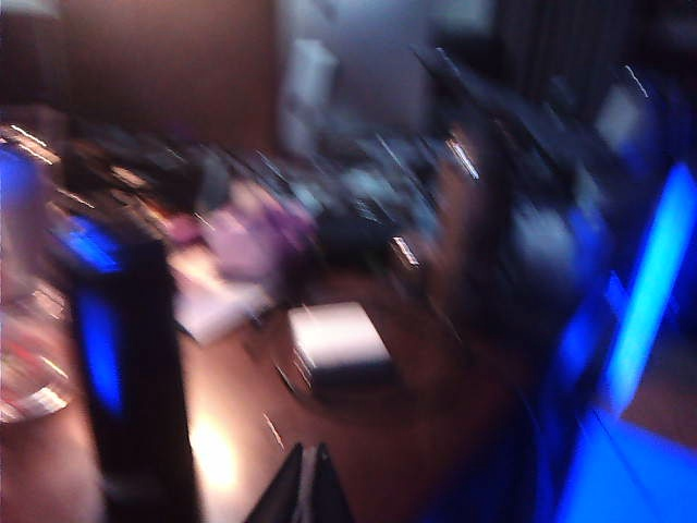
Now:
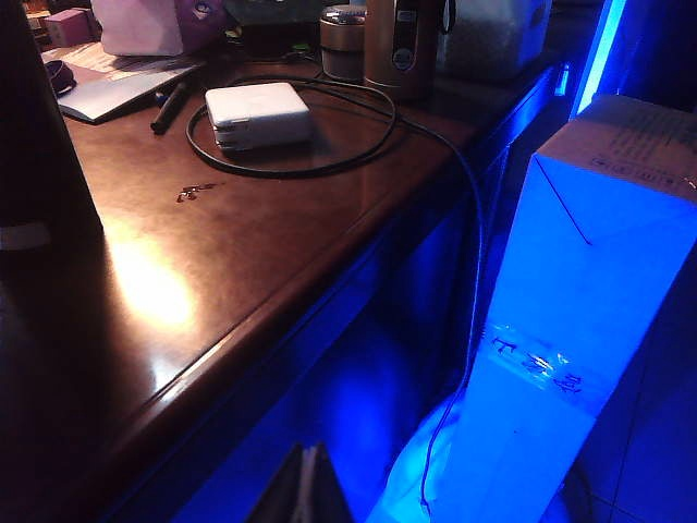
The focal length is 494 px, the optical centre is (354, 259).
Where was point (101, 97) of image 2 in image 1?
[203, 312]
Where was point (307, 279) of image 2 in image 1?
out of view
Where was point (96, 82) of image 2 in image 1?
[199, 294]
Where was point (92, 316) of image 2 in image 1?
out of view
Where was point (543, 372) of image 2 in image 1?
out of view
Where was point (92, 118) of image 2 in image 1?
[197, 338]
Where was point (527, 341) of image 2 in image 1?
out of view
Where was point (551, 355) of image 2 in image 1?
out of view
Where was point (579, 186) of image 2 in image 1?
[643, 455]
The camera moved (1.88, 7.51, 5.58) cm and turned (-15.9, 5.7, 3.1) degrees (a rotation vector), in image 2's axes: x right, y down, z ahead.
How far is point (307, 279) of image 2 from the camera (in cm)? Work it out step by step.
Same point in image 1: out of view, so can't triangulate
Depth by eye ≈ 28.8 cm
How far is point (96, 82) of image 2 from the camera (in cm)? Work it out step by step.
Same point in image 1: (199, 294)
Lens distortion: small
Without the rotation = (199, 294) rotated by (15.9, -5.7, -3.1) degrees = (138, 164)
Shift in y = 164 - 82 = 82 px
Pixels from centre = 164 - 259 = -95 px
Depth = (focal length × move down - pixels from centre × move ahead) / shift = (494 × 7.51 - (-95) × 5.58) / 82 = (3709.94 - (-530.1)) / 82 = 4240.04 / 82 = 51.7 cm
